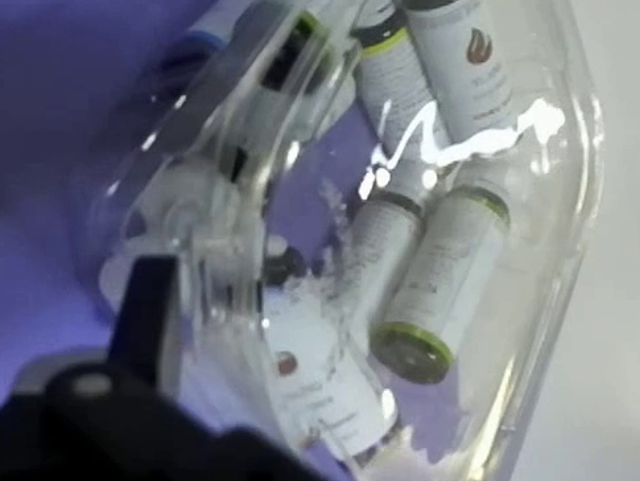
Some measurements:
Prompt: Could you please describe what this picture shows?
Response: The picture shows several small cylindrical items with pale printed labels in and around a transparent plastic container, with part of a dark gripper at the lower left.

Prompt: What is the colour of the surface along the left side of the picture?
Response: The surface along the left side is purple-blue.

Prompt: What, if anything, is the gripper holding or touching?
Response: It is not clear from this view whether the dark gripper at the lower left is holding or touching anything.

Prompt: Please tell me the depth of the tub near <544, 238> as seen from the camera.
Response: 32.8 centimetres

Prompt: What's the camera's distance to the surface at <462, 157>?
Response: 32.5 centimetres

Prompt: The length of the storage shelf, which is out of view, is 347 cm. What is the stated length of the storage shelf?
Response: The stated length of the storage shelf is 347 cm.

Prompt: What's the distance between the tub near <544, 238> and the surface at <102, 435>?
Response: 24.4 centimetres

